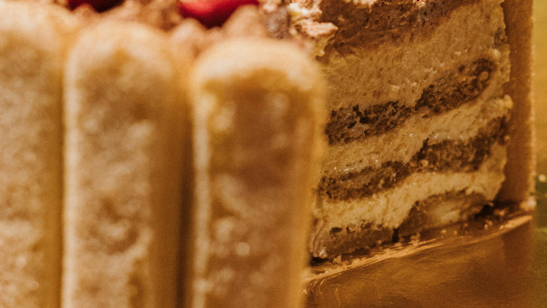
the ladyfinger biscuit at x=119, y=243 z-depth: 46.0 centimetres
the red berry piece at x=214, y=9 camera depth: 49.2 centimetres
